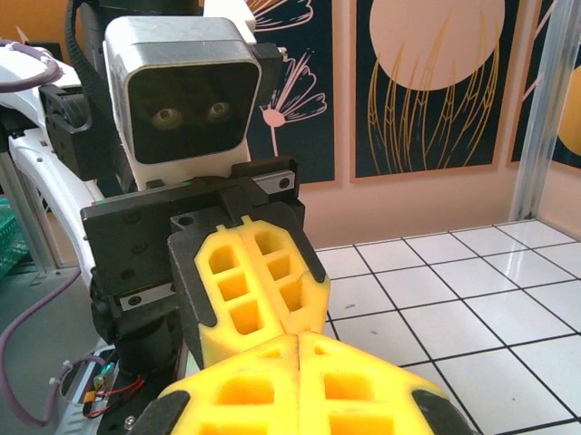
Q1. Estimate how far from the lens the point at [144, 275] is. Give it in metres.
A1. 0.156m.

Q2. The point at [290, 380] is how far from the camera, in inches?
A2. 2.6in.

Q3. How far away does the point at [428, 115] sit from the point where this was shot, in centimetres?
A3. 70.7cm.

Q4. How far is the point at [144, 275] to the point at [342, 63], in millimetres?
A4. 599mm.

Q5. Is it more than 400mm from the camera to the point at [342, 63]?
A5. Yes.

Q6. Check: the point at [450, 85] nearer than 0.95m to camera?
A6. Yes.

